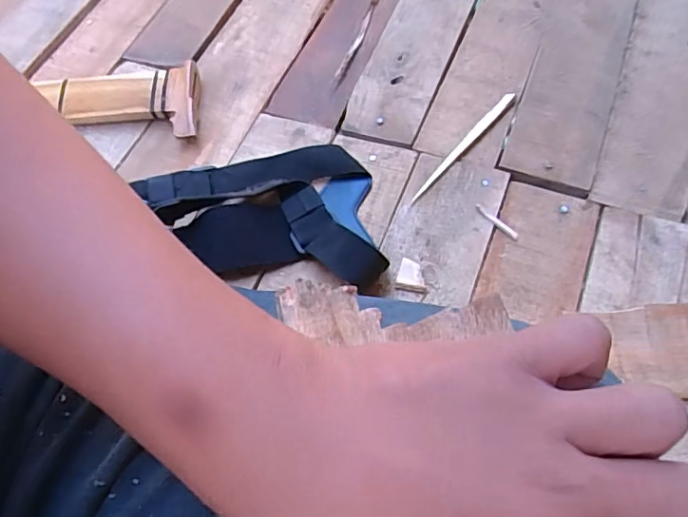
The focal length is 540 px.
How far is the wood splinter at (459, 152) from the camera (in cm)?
54.7
